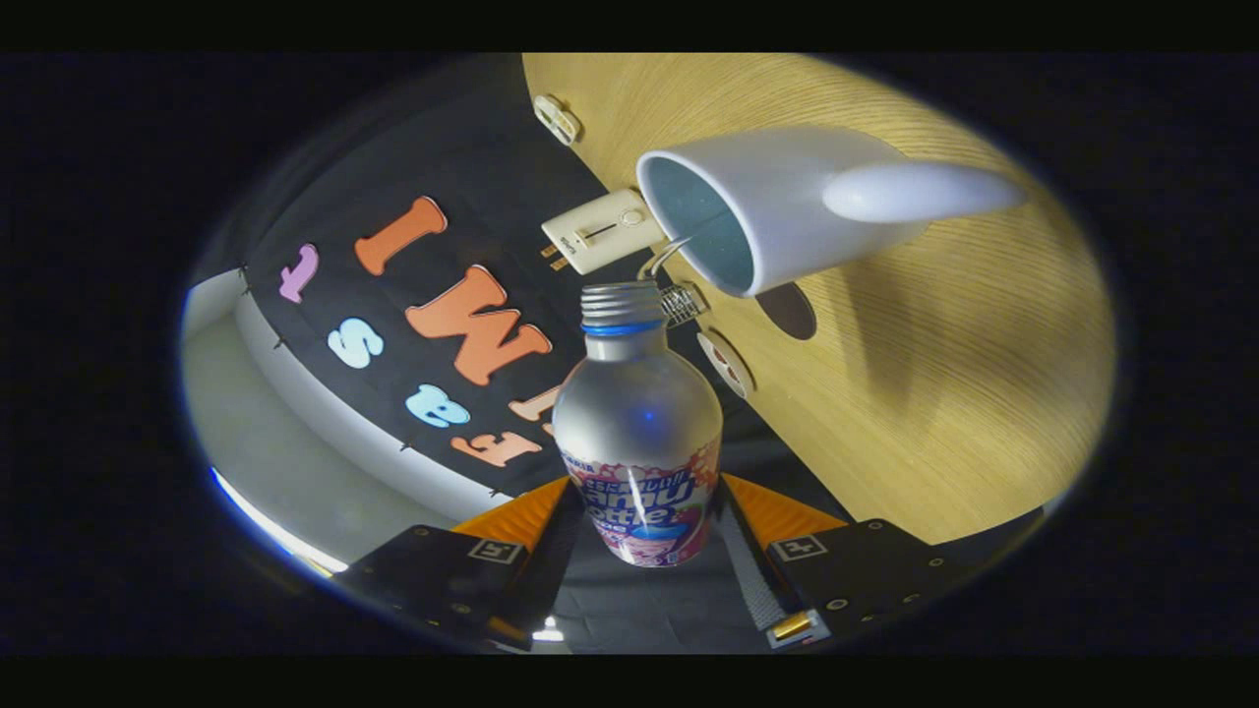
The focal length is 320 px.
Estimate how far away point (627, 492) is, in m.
0.109
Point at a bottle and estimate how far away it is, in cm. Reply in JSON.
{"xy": [635, 414], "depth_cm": 10.4}
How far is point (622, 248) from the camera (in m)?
0.447
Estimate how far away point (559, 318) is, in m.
0.886
